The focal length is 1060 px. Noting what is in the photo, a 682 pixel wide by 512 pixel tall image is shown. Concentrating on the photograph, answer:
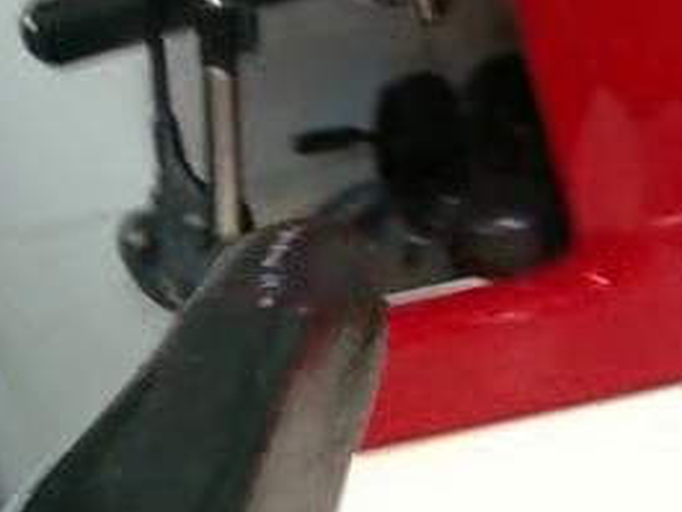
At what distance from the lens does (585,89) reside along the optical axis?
0.295m

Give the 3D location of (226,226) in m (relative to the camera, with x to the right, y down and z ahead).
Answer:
(-0.037, -0.010, 0.361)

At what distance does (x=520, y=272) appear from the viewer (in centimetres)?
32.9

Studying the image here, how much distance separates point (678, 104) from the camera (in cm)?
28.9

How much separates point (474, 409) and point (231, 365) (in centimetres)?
27.1

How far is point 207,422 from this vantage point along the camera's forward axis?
6.9cm

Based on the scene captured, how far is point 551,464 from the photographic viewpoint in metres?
0.309

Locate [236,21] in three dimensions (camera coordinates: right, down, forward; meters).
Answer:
(-0.032, -0.072, 0.329)

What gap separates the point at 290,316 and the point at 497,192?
10.70 inches

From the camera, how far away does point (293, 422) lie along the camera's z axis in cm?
7.3

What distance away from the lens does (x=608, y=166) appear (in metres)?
0.301

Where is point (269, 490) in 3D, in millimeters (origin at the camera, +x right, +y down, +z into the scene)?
(-4, 15, 69)

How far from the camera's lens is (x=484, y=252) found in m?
0.335

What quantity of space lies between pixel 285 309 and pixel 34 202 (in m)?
0.555

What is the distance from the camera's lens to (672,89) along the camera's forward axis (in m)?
0.287

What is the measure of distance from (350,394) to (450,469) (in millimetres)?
243
